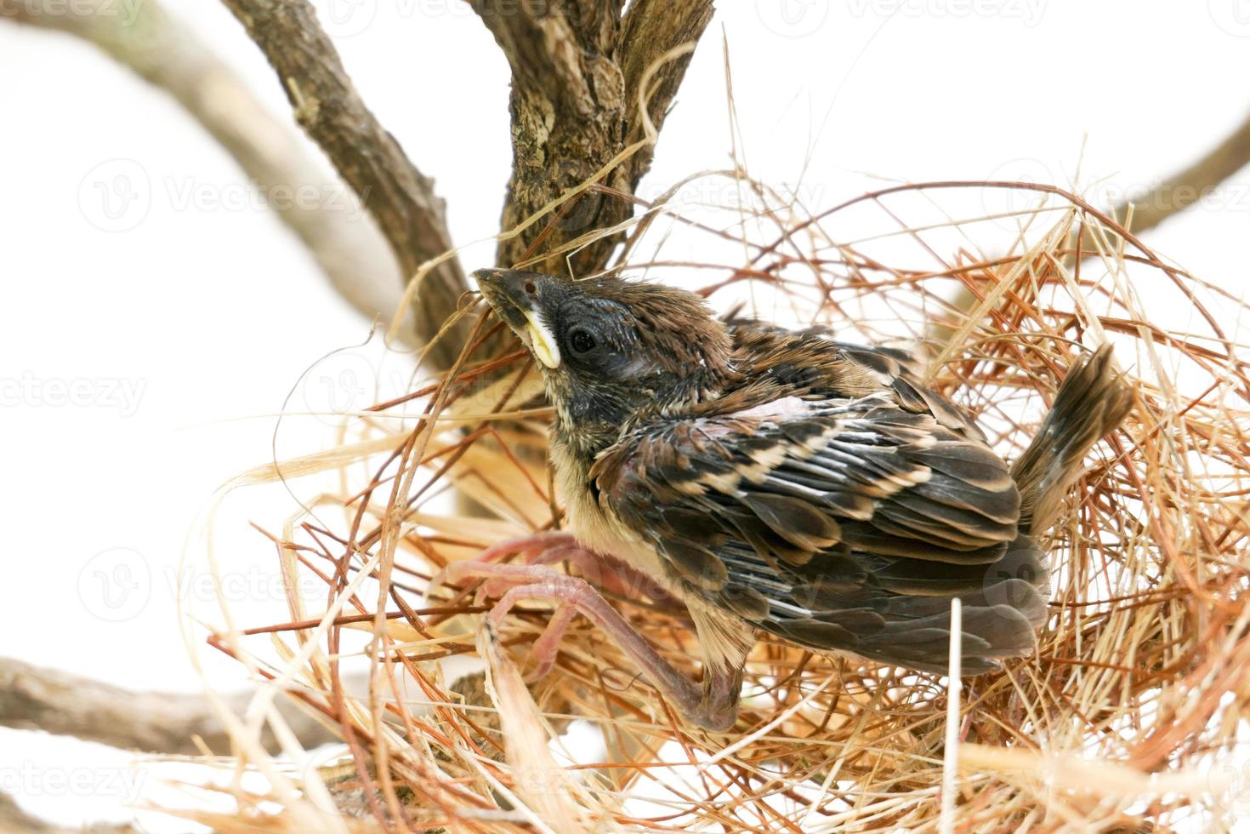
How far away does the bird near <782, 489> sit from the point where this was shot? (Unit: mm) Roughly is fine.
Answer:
Around 155 mm.
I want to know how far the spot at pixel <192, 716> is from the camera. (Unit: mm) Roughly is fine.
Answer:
Around 202 mm.
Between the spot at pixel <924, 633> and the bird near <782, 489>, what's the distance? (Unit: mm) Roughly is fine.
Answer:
Around 23 mm.
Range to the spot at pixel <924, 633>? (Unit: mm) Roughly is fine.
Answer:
Around 152 mm.
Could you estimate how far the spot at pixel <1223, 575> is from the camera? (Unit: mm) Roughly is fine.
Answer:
Around 164 mm.
